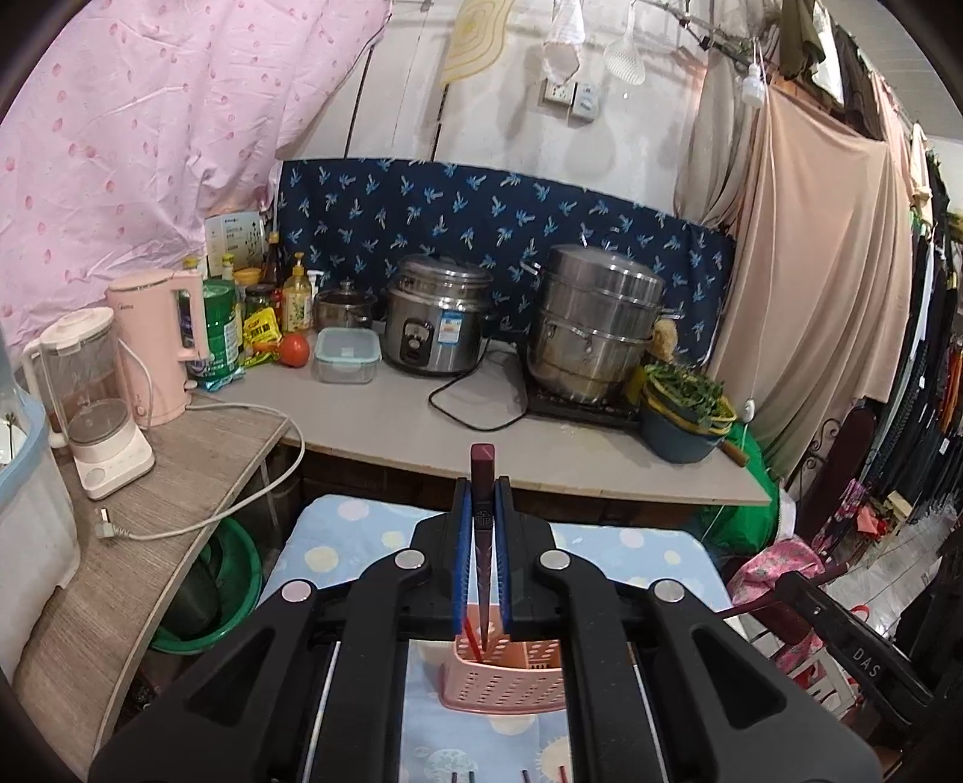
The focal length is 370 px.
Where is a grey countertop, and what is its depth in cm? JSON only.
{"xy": [385, 415], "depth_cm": 70.0}
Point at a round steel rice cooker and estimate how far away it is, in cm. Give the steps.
Pixel: (436, 321)
Edges: (422, 375), (445, 262)
Span in the image = √((445 - 422)² + (375 - 262)²) = 115 px
Actual span ≈ 26.1 cm
Distance from the camera = focal length × actual span / span in the image = 370 × 26.1 / 115 = 84.0 cm
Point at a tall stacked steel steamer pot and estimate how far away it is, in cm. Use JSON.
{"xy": [593, 325], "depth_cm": 72.2}
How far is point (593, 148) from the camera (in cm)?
95.5
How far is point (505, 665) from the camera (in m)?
0.299
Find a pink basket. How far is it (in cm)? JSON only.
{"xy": [502, 677], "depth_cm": 22.8}
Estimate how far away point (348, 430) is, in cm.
63.1
